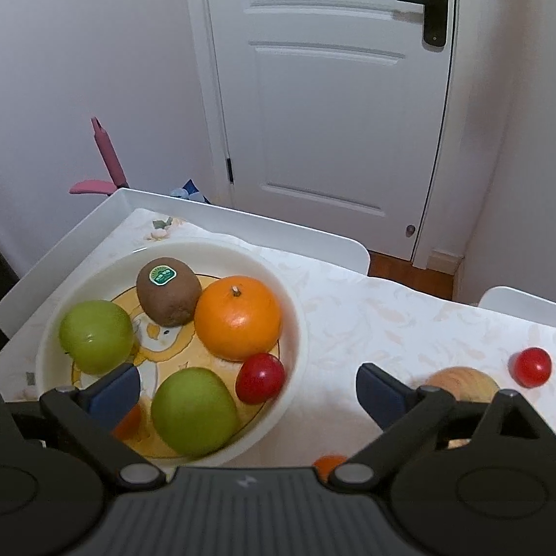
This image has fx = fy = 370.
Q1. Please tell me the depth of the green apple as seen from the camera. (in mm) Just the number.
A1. 186

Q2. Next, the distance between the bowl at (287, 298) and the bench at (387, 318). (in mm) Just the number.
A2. 85

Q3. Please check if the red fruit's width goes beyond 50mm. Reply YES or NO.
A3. NO

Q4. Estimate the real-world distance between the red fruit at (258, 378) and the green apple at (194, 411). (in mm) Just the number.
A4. 49

